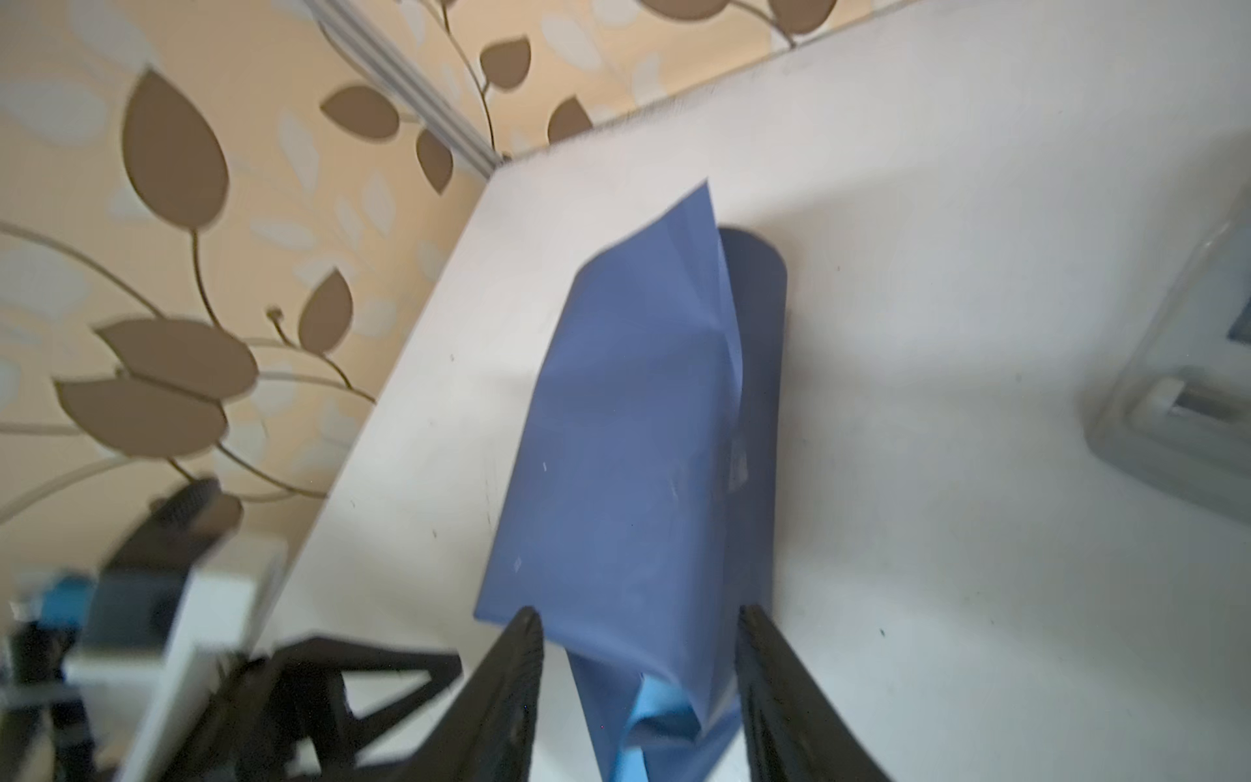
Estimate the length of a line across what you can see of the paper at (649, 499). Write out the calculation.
Real span ≈ 26.1 cm
Edges: (591, 737), (716, 225)
Apparent span = sqrt((716 - 591)^2 + (737 - 225)^2) = 527 px
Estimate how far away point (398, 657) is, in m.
0.236
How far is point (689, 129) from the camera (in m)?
0.435
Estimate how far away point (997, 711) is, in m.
0.160
